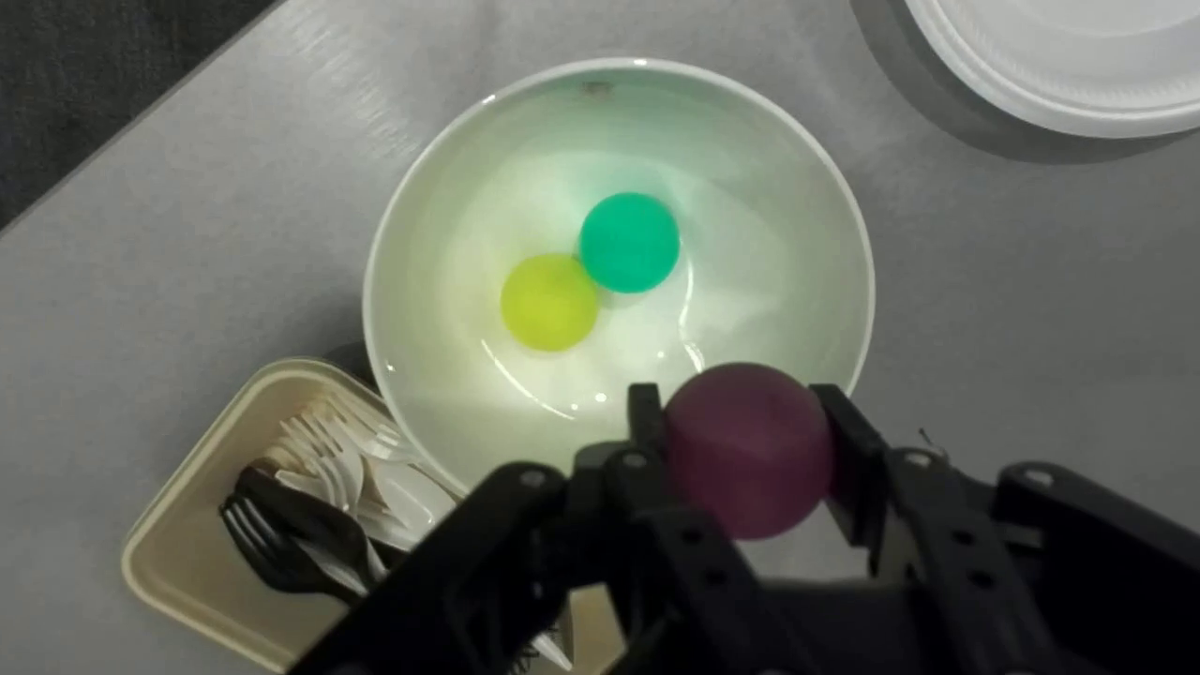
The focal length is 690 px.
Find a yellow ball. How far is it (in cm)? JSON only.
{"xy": [549, 302], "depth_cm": 27.1}
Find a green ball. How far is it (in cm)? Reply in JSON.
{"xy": [630, 244], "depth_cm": 26.2}
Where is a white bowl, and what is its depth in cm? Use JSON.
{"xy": [769, 272], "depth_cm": 27.9}
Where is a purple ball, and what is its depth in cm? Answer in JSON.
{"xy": [747, 458], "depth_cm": 14.0}
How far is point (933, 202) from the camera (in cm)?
29.8
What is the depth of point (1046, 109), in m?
0.260
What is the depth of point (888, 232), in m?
0.303
